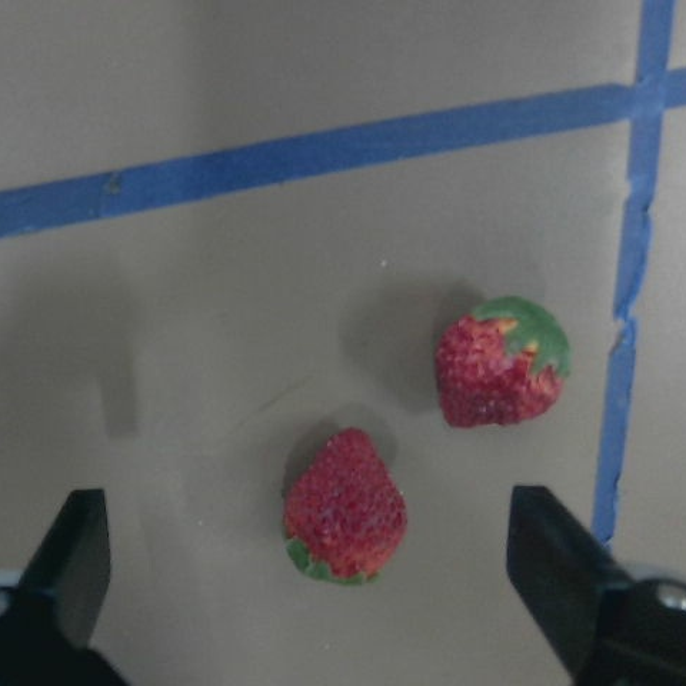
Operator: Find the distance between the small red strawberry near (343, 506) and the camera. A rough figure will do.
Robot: 7in
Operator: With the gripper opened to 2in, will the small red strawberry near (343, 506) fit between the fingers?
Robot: Yes
